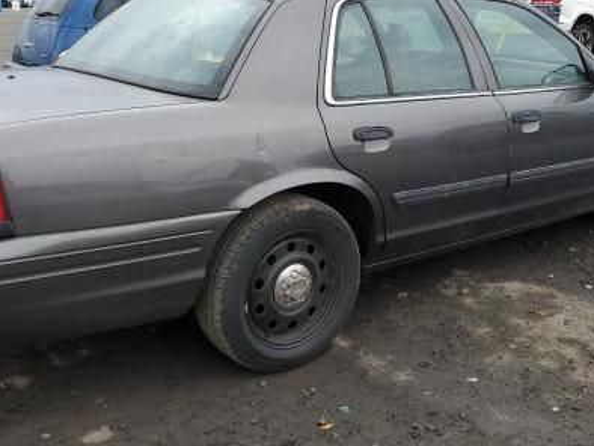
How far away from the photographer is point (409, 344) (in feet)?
11.7

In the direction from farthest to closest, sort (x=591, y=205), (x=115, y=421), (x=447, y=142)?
(x=591, y=205)
(x=447, y=142)
(x=115, y=421)

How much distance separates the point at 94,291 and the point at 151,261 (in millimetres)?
219

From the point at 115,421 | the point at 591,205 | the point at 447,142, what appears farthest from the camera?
the point at 591,205

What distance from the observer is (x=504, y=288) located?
4181mm

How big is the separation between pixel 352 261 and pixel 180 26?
127cm

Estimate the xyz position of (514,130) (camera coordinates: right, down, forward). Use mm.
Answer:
(1050, -448, 3844)

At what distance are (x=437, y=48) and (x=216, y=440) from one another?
2.04 m

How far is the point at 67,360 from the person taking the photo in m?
3.38

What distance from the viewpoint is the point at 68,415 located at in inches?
117

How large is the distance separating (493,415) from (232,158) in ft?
4.44

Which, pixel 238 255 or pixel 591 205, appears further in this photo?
pixel 591 205

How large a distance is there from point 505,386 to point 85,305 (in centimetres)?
167

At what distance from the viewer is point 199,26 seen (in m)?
3.39

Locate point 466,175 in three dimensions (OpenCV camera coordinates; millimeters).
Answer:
(780, -219, 3675)

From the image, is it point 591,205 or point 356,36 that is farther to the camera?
point 591,205

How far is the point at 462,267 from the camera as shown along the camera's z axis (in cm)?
447

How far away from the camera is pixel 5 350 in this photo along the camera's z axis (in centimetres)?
346

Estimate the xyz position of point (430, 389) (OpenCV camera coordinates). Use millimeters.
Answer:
(525, 655, 3176)

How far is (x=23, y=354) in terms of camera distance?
341 centimetres

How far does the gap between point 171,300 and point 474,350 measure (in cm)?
140

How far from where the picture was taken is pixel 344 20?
340 cm

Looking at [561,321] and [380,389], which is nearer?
[380,389]
